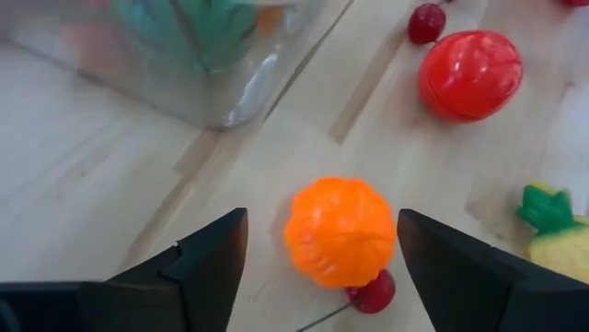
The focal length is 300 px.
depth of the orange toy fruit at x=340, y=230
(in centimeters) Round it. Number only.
13
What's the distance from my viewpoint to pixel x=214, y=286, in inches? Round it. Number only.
3
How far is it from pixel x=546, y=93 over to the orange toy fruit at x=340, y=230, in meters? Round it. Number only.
0.22
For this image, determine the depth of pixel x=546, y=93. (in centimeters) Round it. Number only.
23
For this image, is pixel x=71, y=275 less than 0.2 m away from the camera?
yep
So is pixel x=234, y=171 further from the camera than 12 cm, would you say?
yep
